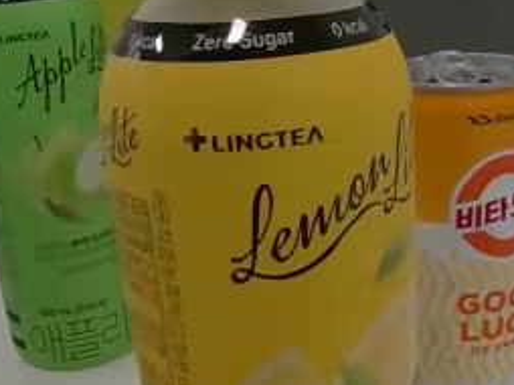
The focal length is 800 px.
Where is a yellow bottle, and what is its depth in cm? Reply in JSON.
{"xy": [258, 146], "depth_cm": 13.4}
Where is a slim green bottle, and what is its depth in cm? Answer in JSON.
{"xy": [29, 57], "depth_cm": 30.7}
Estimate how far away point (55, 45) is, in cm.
31.0
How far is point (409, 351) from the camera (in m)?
0.169
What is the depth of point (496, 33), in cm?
38.2
